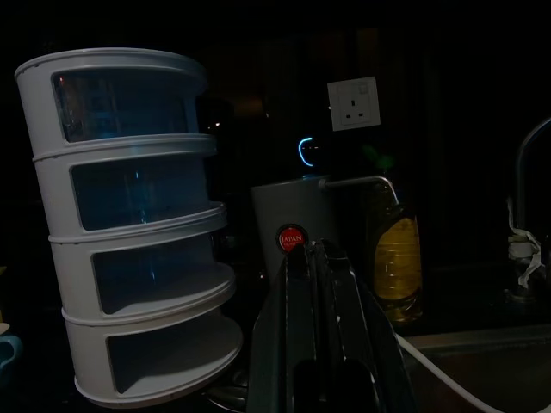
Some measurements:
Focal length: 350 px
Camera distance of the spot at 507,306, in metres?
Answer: I'd say 0.552 metres.
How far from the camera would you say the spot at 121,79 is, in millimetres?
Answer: That's 415 millimetres.
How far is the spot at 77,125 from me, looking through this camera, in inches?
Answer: Roughly 15.7 inches from the viewpoint.
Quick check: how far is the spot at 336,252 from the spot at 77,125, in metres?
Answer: Best guess: 0.404 metres.
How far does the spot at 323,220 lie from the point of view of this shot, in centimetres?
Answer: That's 49.4 centimetres.
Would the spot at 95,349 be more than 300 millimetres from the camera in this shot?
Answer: Yes.
